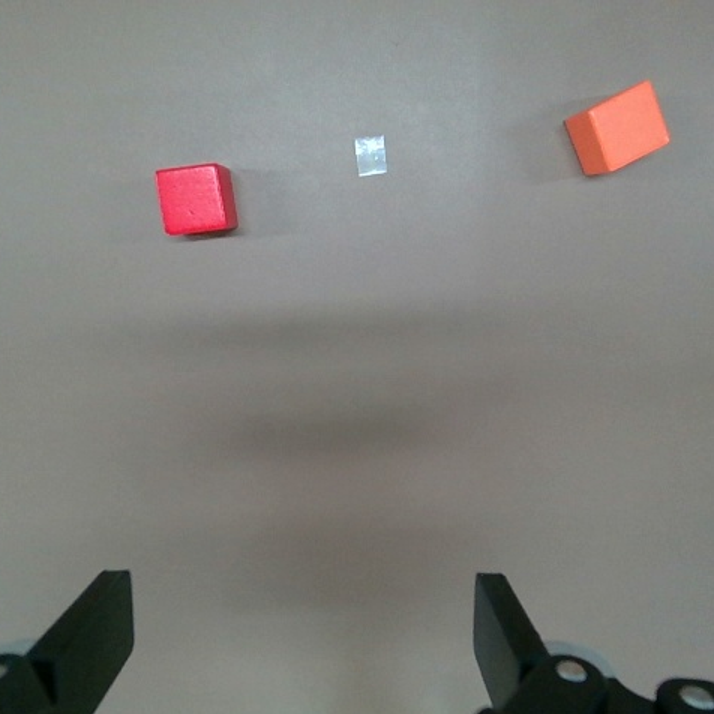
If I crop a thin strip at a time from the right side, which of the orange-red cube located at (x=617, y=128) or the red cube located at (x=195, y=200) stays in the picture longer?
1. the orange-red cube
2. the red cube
2

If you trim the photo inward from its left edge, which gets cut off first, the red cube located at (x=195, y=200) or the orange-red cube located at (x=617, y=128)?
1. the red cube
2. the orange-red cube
1

